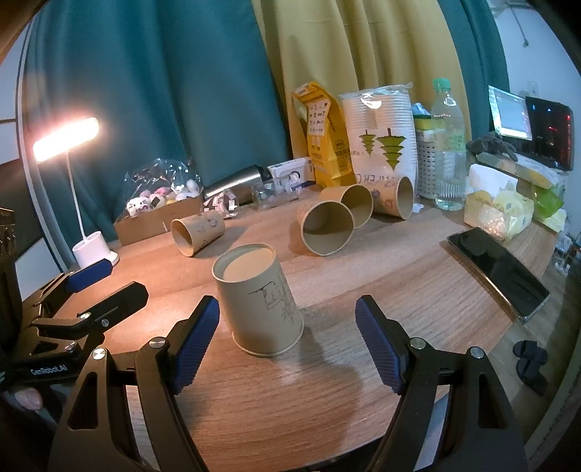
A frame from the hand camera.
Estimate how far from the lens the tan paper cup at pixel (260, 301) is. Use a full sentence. The z-distance from the camera to the tan paper cup at pixel (260, 301) is 16.0 cm.
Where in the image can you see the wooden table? (363, 287)
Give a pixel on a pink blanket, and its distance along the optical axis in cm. I don't see any pink blanket in this image.
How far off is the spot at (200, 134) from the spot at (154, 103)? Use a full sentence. The distance of the spot at (154, 103) from the spot at (200, 134) is about 17.9 cm.
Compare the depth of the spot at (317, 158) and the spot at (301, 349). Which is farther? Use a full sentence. Between the spot at (301, 349) and the spot at (317, 158), the one that lies farther from the camera is the spot at (317, 158).
